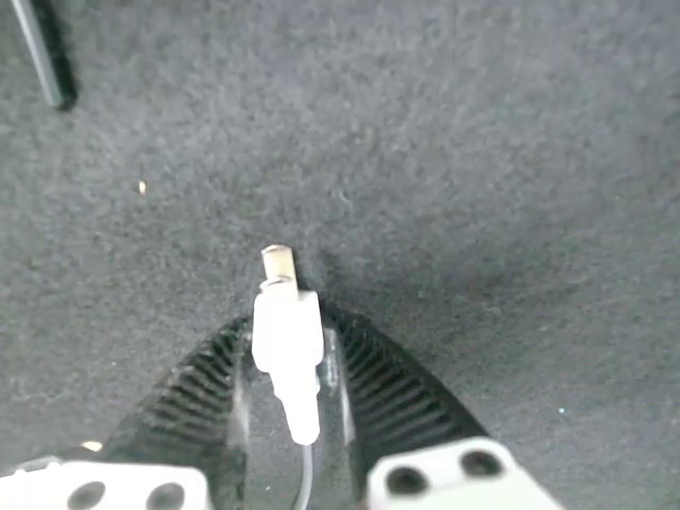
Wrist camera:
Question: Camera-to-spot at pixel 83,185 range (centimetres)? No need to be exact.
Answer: Around 12 centimeters.

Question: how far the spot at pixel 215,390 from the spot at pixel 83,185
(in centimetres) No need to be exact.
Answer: Around 6 centimeters.

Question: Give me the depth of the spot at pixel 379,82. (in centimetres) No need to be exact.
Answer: Around 11 centimeters.

